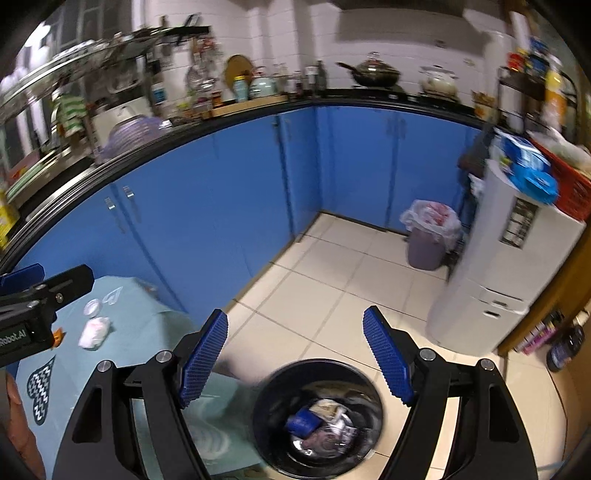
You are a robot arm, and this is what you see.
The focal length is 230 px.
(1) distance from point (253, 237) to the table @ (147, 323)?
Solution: around 74.9 centimeters
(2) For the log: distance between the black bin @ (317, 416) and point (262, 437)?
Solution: around 16.9 centimeters
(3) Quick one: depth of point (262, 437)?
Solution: around 31.3 centimeters
